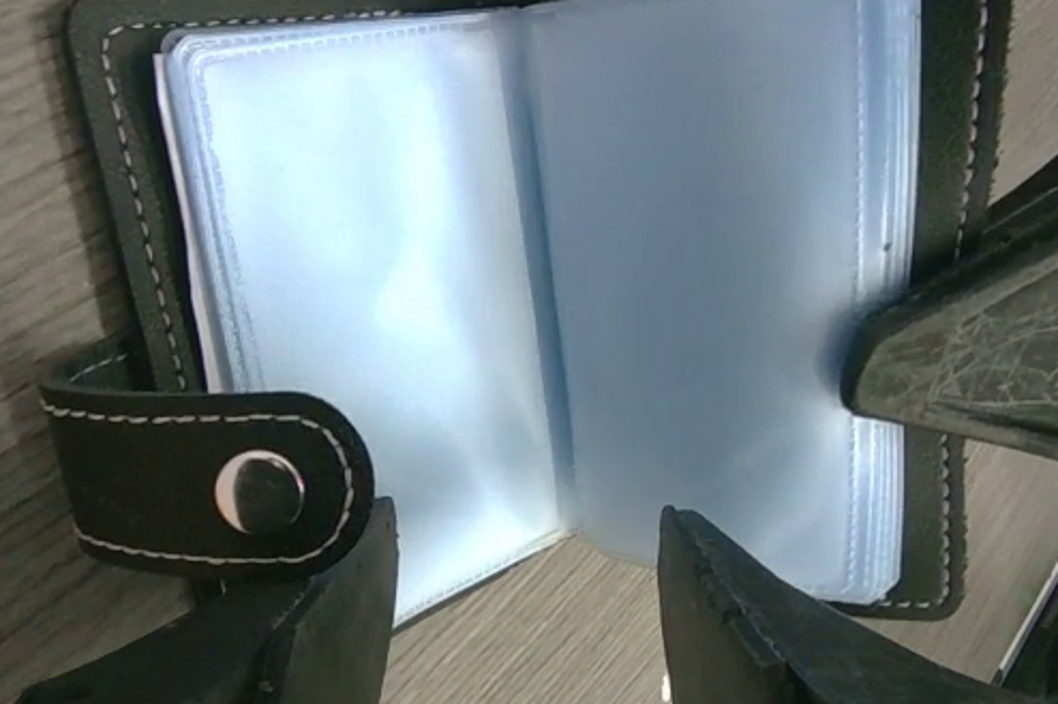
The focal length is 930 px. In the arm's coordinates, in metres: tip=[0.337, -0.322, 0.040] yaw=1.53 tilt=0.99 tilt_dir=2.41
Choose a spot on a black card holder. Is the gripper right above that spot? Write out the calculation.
Black card holder: pixel (138, 533)
Spot straight below the gripper: (452, 496)
Gap right in the picture ≈ -0.059 m
Gap up in the picture ≈ 0.010 m (as if seen from straight overhead; perspective puts the point's pixel below the landing spot)
Picture right, in the arm's axes = (cos(yaw), sin(yaw)) = (cos(1.53), sin(1.53)) = (0.041, 0.999)
Picture up, in the arm's axes = (-sin(yaw), cos(yaw)) = (-0.999, 0.041)
Move = gap right × picture right + gap up × picture up = -0.059 × (0.041, 0.999) + 0.010 × (-0.999, 0.041) = (-0.012, -0.059) m
Target = tip + move = (0.337, -0.322) + (-0.012, -0.059) = (0.325, -0.381) m
Distance to move = √((-0.012)² + (-0.059)²) = 0.060 m
Lined up (within 0.02 m)? 0.060 ≥ 0.02, so no
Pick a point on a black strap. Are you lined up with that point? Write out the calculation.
Black strap: pixel (219, 480)
Spot straight below the gripper: (452, 496)
Gap right in the picture ≈ -0.054 m
Gap up in the picture ≈ 0.017 m
Picture right, in the arm's axes = (cos(yaw), sin(yaw)) = (cos(1.53), sin(1.53)) = (0.041, 0.999)
Picture up, in the arm's axes = (-sin(yaw), cos(yaw)) = (-0.999, 0.041)
Move = gap right × picture right + gap up × picture up = -0.054 × (0.041, 0.999) + 0.017 × (-0.999, 0.041) = (-0.019, -0.053) m
Target = tip + move = (0.337, -0.322) + (-0.019, -0.053) = (0.318, -0.375) m
Distance to move = √((-0.019)² + (-0.053)²) = 0.056 m
Lined up (within 0.02 m)? 0.056 ≥ 0.02, so no
